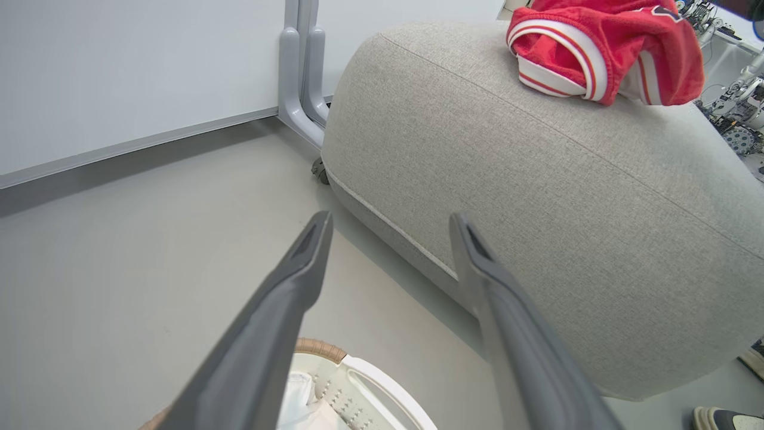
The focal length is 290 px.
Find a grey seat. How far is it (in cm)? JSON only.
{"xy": [611, 196], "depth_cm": 26.4}
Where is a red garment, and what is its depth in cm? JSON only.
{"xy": [598, 48], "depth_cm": 26.2}
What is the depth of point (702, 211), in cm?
24.7
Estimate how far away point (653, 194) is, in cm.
25.5
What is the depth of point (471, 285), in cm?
8.7
